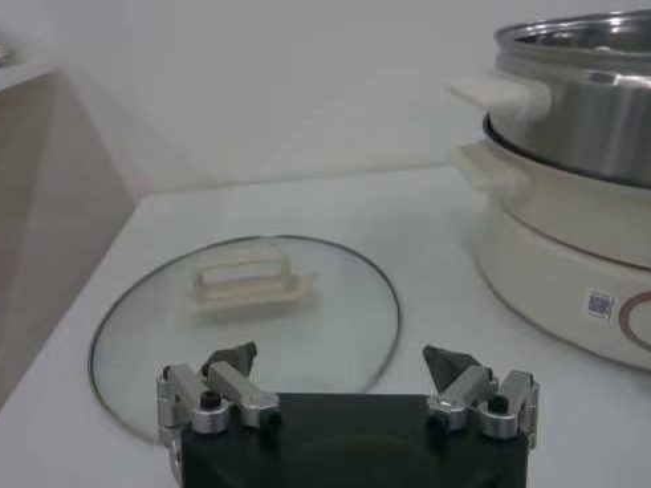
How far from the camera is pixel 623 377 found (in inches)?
12.58

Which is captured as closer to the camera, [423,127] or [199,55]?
[199,55]

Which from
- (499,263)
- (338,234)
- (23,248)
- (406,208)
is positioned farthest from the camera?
(23,248)

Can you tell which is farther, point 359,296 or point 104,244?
point 104,244

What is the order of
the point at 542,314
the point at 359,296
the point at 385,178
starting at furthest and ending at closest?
the point at 385,178
the point at 359,296
the point at 542,314

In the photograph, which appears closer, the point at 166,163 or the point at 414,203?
the point at 414,203

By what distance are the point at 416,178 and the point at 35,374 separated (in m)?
0.522

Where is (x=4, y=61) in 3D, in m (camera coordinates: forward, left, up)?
(0.524, 0.389, 0.221)

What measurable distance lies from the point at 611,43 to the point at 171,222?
0.540 m

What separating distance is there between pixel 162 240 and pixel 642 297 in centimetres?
49.4

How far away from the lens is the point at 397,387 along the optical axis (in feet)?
1.099

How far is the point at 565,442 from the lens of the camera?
0.283 meters

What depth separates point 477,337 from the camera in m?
0.369

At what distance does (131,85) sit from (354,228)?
0.375m

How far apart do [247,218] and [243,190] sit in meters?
0.093

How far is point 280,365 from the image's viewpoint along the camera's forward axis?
0.363m

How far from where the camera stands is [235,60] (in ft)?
1.973

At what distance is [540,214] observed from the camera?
0.321 metres

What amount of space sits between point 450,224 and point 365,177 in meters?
0.186

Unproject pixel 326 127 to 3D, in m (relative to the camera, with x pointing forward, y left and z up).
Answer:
(0.657, -0.002, 0.174)

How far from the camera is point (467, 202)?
0.576 m

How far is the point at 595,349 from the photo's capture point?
0.324m

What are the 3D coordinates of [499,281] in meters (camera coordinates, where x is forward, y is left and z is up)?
(0.394, -0.157, -0.034)
